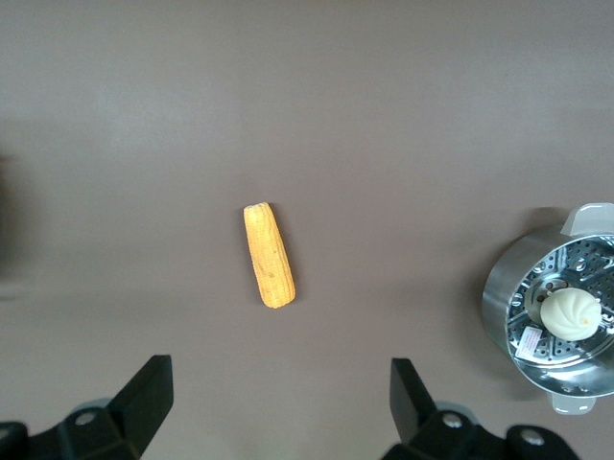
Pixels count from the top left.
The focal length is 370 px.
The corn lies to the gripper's left.
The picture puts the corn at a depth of 520 mm.
